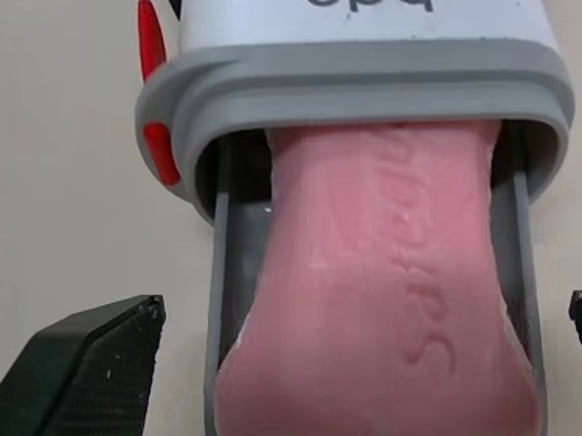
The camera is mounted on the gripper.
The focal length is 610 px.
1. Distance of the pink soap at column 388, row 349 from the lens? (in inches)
3.4 in.
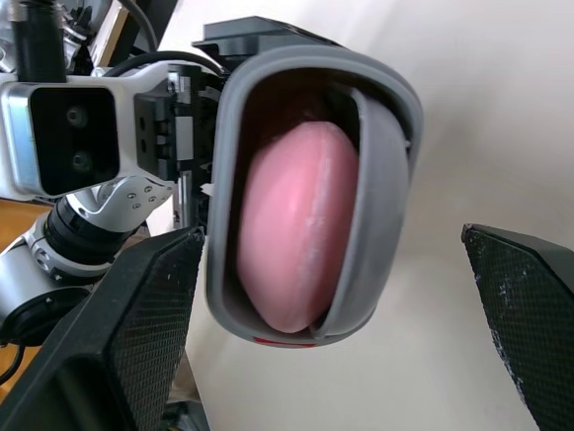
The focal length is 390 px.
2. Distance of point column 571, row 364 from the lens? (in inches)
2.4 in.
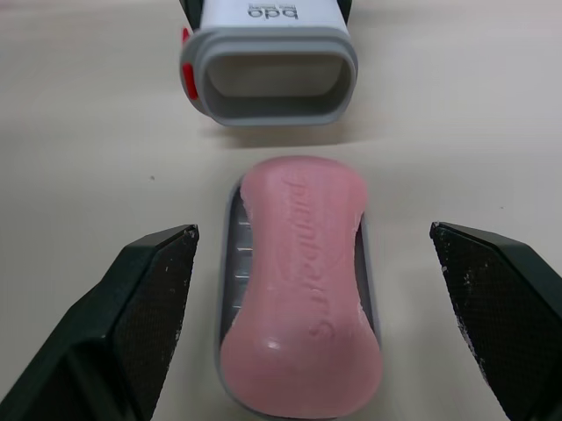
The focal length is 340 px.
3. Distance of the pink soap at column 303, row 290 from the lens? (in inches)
3.8 in.
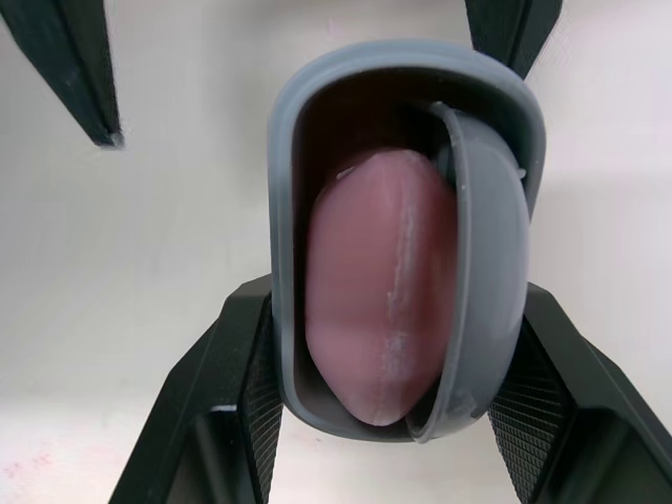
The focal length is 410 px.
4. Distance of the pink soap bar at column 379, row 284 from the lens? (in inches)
2.3 in.
